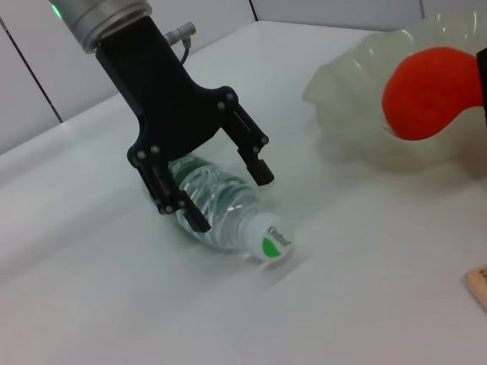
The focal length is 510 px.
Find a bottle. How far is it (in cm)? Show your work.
Pixel: (243, 226)
Edge pixels: (210, 244), (243, 180)
Apparent span = √((243 − 210)² + (244 − 180)²) = 72 px
True span ≈ 5.7 cm
Depth = focal length × true span ÷ apparent span = 510 × 5.7 ÷ 72 = 40.4 cm
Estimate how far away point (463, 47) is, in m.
0.500
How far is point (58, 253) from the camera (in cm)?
51.0
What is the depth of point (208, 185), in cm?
39.1
